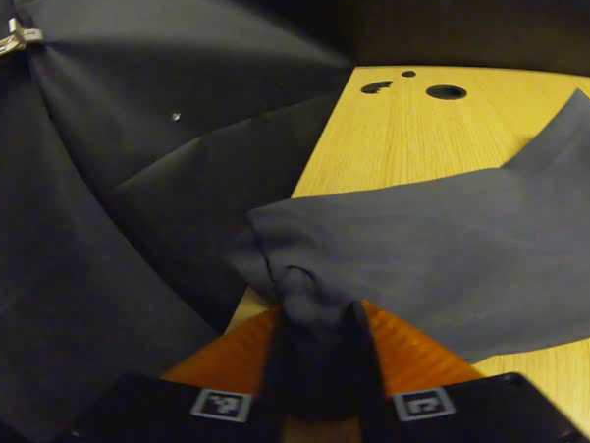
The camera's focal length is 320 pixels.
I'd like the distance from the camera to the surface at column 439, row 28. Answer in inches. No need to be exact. Approximately 14 inches.
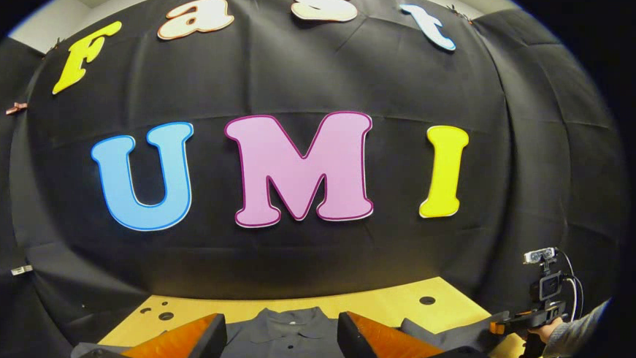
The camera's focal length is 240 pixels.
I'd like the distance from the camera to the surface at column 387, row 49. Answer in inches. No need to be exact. Approximately 22 inches.
